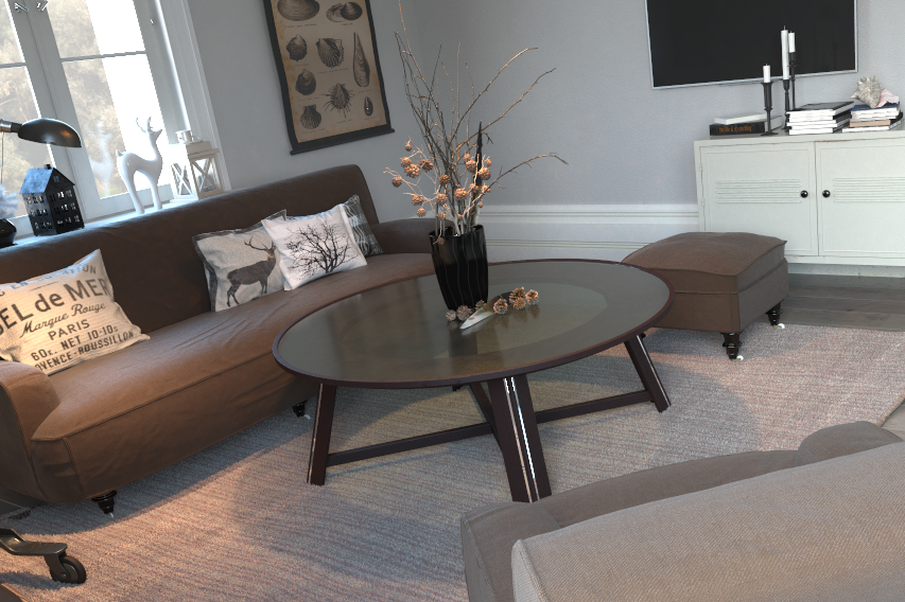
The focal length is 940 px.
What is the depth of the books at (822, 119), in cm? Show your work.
Edge pixels: (787, 121), (850, 119)
True span ≈ 28.0 cm
Span in the image = √((850 − 787)² + (121 − 119)²) = 63 px
Distance from the camera = focal length × true span / span in the image = 940 × 28.0 / 63 = 417.8 cm
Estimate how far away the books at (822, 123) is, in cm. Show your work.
Edge pixels: (789, 129), (849, 121)
True span ≈ 26.8 cm
Span in the image = √((849 − 789)² + (129 − 121)²) = 61 px
Distance from the camera = focal length × true span / span in the image = 940 × 26.8 / 61 = 413.0 cm
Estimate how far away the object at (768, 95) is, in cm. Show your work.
Edge pixels: (768, 64), (766, 133)
True span ≈ 30.8 cm
Span in the image = √((768 − 766)² + (133 − 64)²) = 69 px
Distance from the camera = focal length × true span / span in the image = 940 × 30.8 / 69 = 419.6 cm
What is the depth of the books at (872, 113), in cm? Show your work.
Edge pixels: (850, 112), (900, 111)
True span ≈ 21.6 cm
Span in the image = √((900 − 850)² + (112 − 111)²) = 50 px
Distance from the camera = focal length × true span / span in the image = 940 × 21.6 / 50 = 406.1 cm
